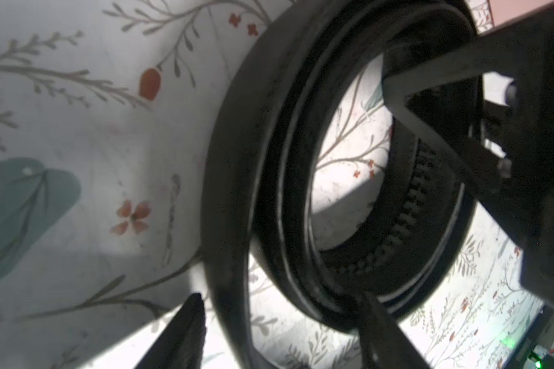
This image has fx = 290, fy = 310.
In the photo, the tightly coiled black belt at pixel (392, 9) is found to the right of the gripper.
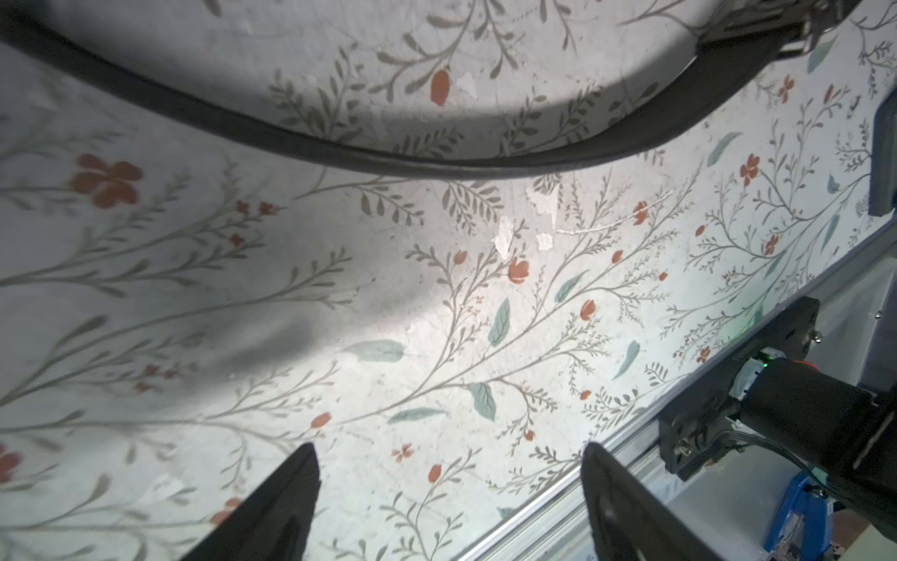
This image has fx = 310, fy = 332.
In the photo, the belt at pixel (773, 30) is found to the right of the gripper.
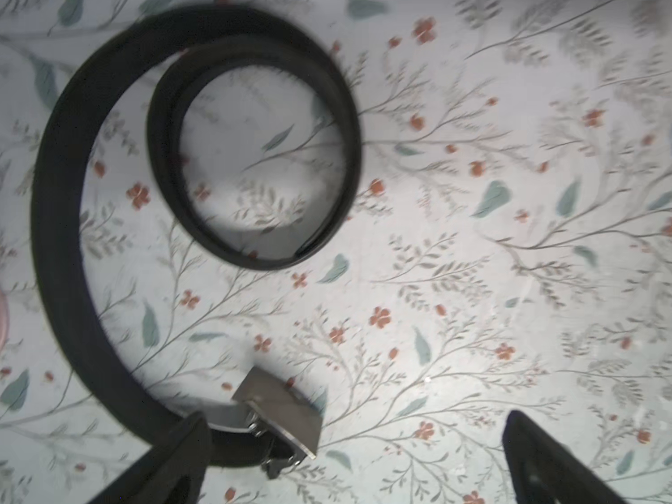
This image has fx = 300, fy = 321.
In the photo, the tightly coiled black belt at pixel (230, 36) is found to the left of the gripper.
